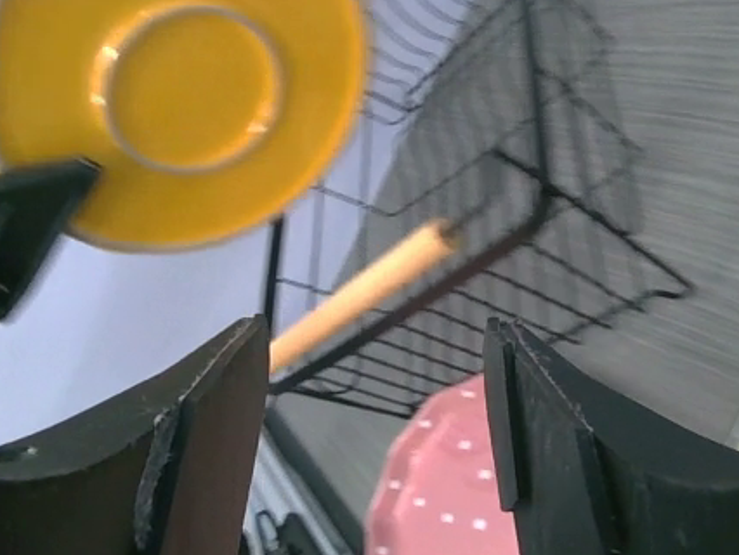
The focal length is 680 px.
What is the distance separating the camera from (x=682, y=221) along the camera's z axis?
0.46 metres

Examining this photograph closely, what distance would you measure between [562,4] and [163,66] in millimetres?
469

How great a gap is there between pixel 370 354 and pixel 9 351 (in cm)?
38.4

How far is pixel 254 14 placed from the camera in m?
0.28

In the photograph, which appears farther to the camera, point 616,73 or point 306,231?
point 306,231

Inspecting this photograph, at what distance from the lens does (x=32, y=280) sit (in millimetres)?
301

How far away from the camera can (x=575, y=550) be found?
0.289 ft

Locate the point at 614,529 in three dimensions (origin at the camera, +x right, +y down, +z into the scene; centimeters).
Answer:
(2.6, 2.7, 7.2)

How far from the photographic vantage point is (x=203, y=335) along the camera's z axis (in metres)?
0.82

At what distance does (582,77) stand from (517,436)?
0.51 m

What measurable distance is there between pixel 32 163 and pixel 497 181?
16.81 inches

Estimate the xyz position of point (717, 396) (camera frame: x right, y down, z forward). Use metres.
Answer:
(0.208, 0.071, 0.401)

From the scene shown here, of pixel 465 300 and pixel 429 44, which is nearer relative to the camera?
pixel 465 300

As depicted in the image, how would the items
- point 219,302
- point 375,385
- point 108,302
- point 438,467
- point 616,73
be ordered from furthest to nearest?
point 219,302
point 108,302
point 375,385
point 616,73
point 438,467

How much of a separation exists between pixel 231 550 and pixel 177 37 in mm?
212

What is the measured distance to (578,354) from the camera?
48.9 centimetres

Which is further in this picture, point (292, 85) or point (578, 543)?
point (292, 85)

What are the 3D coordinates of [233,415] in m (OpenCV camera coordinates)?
(-0.024, 0.024, 0.120)

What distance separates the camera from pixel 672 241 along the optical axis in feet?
1.50

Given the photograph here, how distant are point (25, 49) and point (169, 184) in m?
0.08

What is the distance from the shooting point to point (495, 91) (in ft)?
2.18

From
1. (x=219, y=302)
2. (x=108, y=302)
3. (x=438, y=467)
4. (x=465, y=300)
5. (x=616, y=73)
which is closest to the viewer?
(x=438, y=467)

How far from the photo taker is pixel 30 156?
0.897 feet
